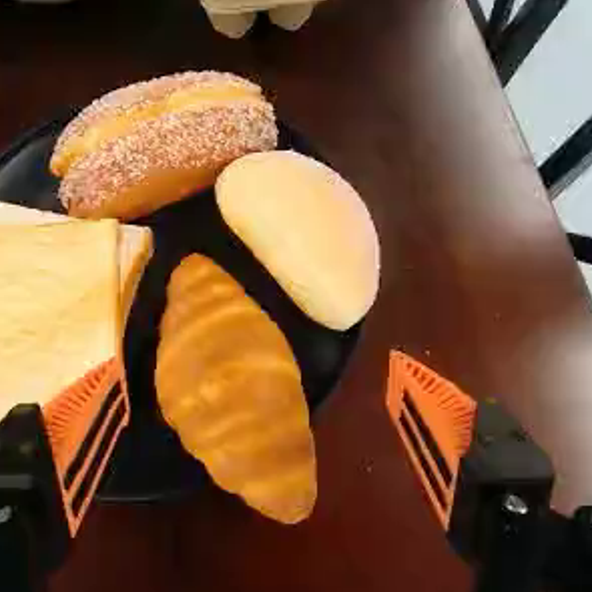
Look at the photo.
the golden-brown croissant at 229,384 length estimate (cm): 11
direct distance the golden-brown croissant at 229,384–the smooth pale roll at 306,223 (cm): 9
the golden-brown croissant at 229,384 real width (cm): 7
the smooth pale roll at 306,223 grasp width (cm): 6
